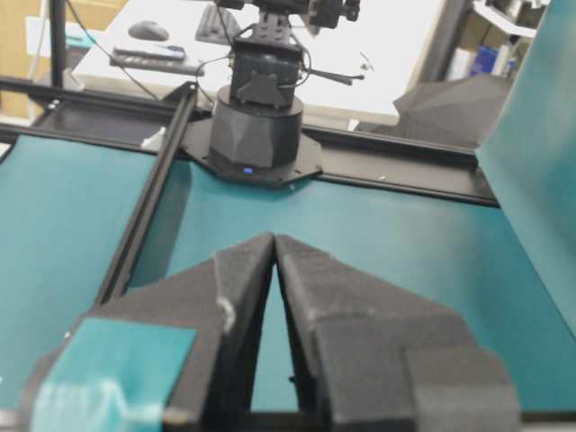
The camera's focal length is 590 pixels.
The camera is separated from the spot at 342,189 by 842mm.
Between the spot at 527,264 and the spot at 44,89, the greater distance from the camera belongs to the spot at 44,89.
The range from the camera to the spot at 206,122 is 928mm.
